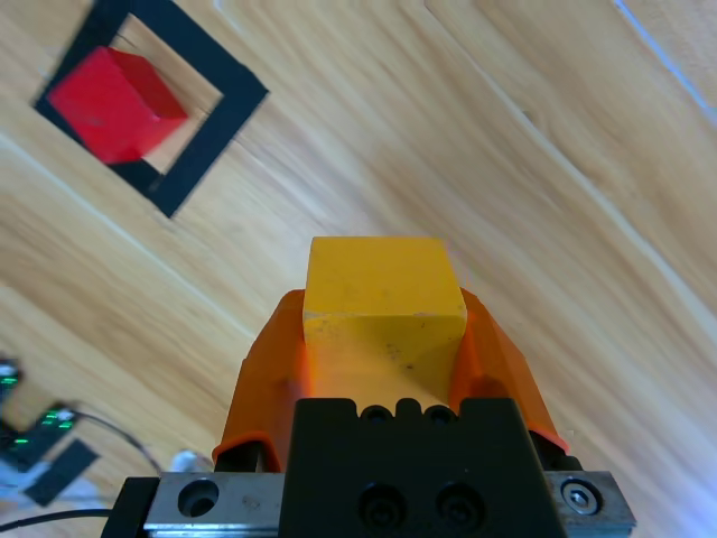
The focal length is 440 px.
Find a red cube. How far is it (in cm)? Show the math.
Position in the image: (115, 101)
Edge pixels: (78, 135), (156, 73)
Size in the image = √((156 − 78)² + (135 − 73)²) = 100 px
Physical size ≈ 5.4 cm
Depth = focal length × physical size / size in the image = 440 × 5.4 / 100 = 23.8 cm
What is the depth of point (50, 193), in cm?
27.6
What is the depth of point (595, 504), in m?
0.08
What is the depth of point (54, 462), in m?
0.35
